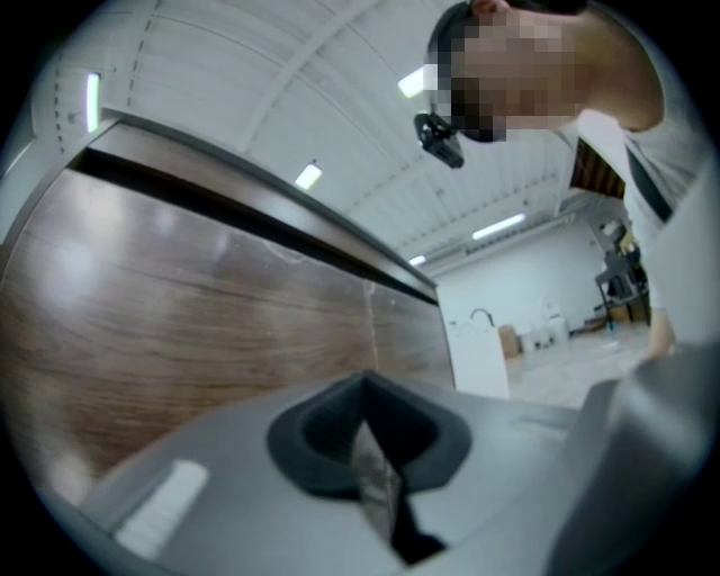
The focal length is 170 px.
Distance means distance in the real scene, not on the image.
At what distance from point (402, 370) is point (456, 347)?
1.14 m

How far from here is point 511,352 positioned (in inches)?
95.13

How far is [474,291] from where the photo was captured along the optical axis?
150.09 inches

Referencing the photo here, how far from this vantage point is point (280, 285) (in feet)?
0.47

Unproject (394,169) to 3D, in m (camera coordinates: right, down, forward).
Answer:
(0.499, -1.700, 2.090)

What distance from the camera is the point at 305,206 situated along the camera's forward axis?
197 millimetres

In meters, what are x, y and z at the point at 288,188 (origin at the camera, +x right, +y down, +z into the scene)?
(-0.085, -0.121, 0.178)

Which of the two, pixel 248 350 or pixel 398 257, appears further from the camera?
pixel 398 257

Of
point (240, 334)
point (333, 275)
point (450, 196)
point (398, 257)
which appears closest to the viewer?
point (240, 334)

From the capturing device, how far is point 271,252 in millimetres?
147

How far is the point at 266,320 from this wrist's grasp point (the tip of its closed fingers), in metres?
0.09

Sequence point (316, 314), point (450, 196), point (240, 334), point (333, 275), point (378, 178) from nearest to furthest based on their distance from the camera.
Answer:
point (240, 334) < point (316, 314) < point (333, 275) < point (378, 178) < point (450, 196)

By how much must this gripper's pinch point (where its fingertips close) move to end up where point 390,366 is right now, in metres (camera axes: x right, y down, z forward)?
(0.039, 0.061, 0.124)

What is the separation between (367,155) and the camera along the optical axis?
1.89m

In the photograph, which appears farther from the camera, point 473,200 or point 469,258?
point 469,258

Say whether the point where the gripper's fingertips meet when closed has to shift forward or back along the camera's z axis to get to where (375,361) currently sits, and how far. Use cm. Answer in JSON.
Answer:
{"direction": "forward", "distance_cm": 10.3}

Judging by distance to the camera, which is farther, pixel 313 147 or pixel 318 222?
pixel 313 147

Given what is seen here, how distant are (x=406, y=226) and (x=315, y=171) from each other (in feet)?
7.07

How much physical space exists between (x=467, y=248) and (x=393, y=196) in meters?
2.61

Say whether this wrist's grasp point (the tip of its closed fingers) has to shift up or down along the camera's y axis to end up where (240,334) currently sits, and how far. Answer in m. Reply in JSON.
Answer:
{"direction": "up", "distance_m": 0.019}

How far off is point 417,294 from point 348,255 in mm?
253

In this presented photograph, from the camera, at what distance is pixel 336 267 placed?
22.7cm

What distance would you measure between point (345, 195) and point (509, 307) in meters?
4.23

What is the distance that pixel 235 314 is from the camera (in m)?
0.11

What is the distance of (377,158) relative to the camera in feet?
6.30

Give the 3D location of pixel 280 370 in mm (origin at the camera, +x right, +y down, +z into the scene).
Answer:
(-64, 67, 122)

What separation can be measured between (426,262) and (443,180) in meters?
2.41
